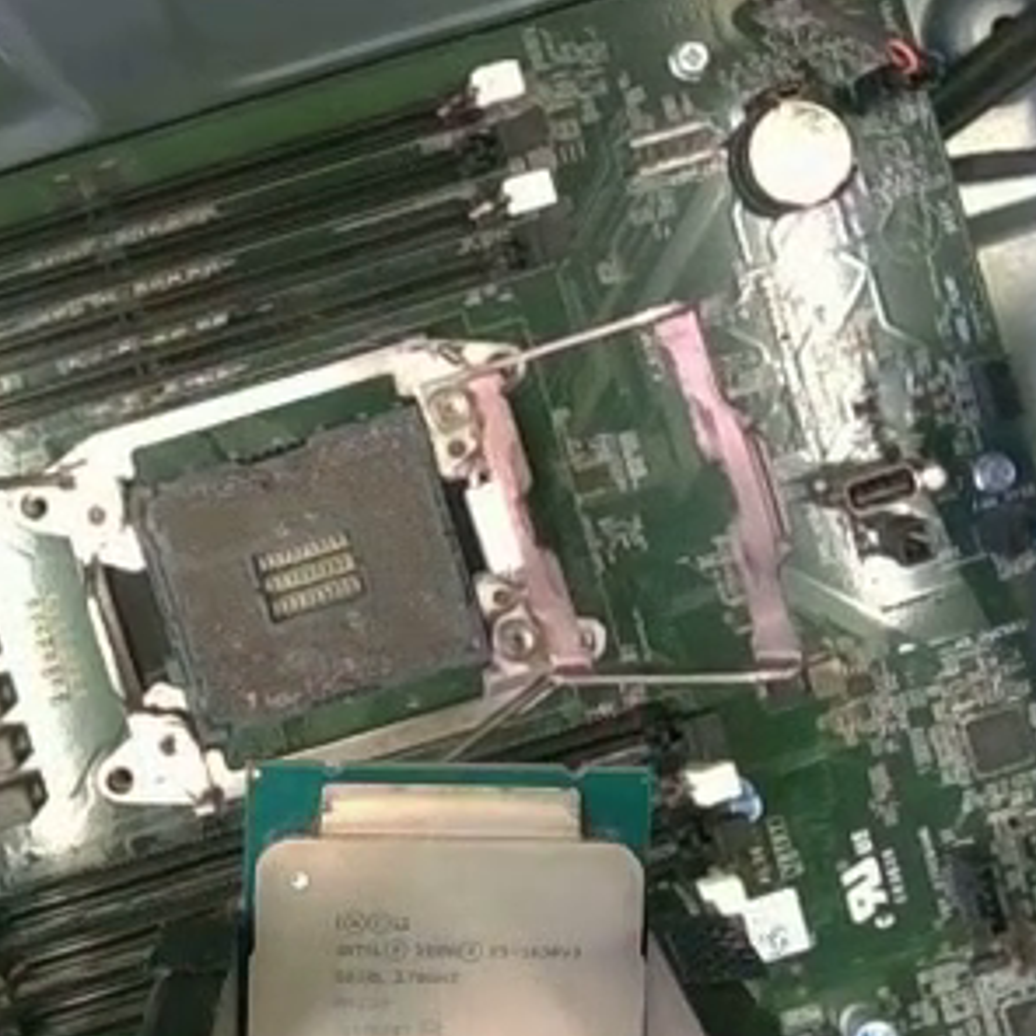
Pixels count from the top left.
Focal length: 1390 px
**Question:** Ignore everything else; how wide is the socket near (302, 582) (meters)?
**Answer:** 0.059 meters

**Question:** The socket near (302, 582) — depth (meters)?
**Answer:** 0.271 meters

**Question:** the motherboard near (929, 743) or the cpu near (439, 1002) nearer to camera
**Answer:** The cpu

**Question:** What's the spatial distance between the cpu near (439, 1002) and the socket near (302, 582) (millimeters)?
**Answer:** 130 millimeters

